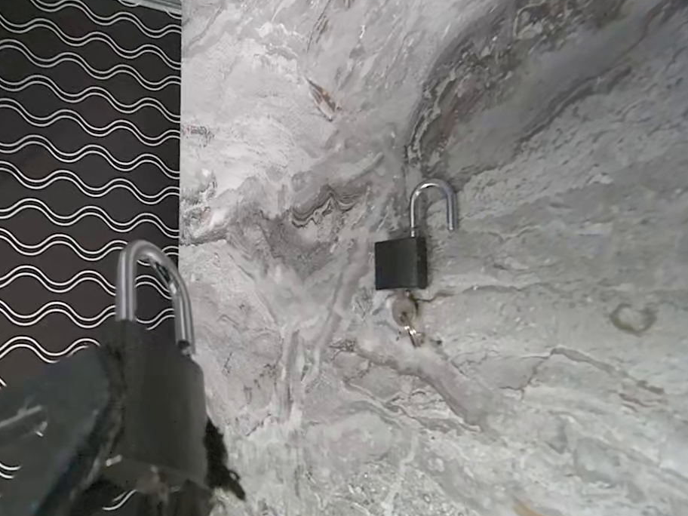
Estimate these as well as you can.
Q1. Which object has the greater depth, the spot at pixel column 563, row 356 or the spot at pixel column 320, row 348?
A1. The spot at pixel column 320, row 348 is more distant.

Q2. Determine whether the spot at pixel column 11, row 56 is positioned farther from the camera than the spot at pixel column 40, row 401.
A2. Yes

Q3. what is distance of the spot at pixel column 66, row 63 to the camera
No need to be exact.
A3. 24 inches from the camera.

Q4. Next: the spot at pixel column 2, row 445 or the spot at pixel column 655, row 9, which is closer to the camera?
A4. That would be the spot at pixel column 2, row 445.

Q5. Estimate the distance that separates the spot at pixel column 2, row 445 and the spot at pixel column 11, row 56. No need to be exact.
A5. My estimate is 26 inches.

